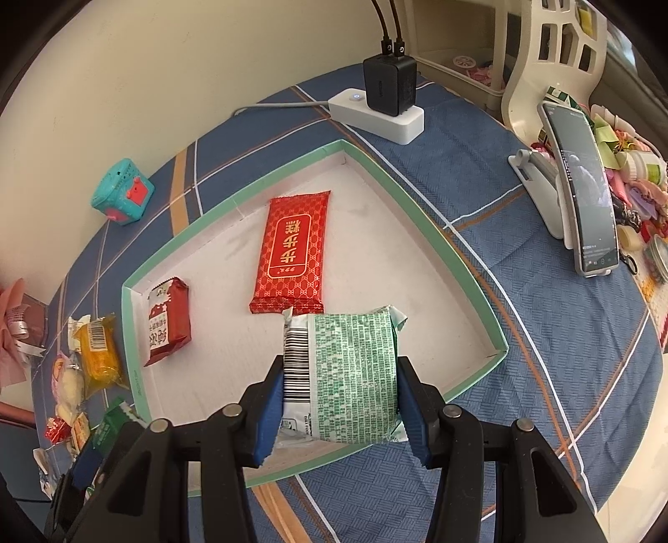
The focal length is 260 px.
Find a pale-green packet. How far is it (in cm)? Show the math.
Position in the image: (346, 376)
Edge pixels: (283, 370), (396, 376)
Apparent span = √((396 − 283)² + (376 − 370)²) = 113 px
Real span ≈ 4.9 cm
Depth = focal length × real span / apparent span = 260 × 4.9 / 113 = 11.3 cm
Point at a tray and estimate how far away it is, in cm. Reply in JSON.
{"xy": [455, 262], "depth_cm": 16.4}
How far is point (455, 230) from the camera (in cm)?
19.3
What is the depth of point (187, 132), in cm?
32.8
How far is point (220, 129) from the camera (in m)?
0.336
